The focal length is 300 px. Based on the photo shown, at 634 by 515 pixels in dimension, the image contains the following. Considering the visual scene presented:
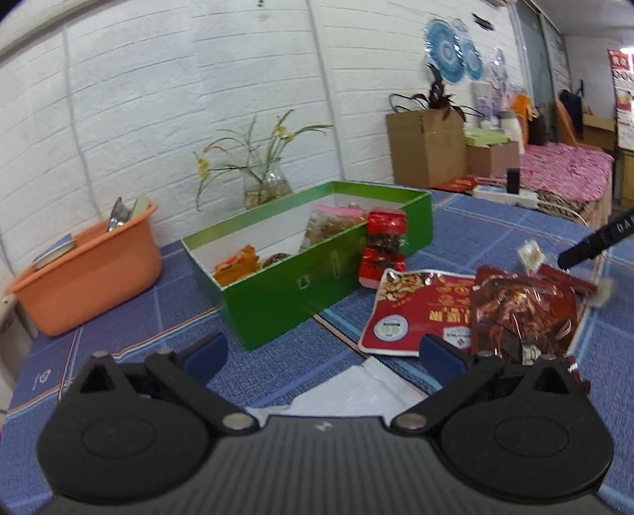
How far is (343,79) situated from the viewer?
756 millimetres

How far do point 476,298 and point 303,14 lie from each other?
856 millimetres

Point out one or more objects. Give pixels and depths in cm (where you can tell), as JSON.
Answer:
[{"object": "orange tub", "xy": [91, 269], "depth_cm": 32.9}, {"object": "red nut pouch", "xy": [420, 313], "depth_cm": 24.0}, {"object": "white packet", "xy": [357, 388]}, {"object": "small red packet", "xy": [384, 246], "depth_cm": 29.9}, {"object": "green box", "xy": [293, 285], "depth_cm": 26.2}, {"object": "dark red foil pack", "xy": [527, 313], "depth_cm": 20.0}]

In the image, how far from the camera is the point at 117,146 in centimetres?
49.3

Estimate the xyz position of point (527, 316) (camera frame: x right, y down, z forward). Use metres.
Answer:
(0.163, 0.043, 0.197)

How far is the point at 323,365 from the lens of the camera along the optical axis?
228 mm

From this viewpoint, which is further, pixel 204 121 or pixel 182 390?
pixel 204 121

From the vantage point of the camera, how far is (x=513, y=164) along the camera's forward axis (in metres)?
0.98

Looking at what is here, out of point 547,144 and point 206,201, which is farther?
point 547,144

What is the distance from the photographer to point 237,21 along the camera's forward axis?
1.757 ft

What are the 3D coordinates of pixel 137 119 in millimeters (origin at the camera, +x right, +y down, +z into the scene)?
(-422, -322, 500)

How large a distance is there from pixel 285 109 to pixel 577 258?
2.366 feet

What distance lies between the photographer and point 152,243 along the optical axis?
1.381 feet

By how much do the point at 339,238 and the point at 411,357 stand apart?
0.13m

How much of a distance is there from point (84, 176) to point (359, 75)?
0.81m

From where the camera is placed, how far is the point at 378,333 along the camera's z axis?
23.4cm

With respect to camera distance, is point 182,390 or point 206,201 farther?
point 206,201

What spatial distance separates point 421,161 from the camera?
0.85m
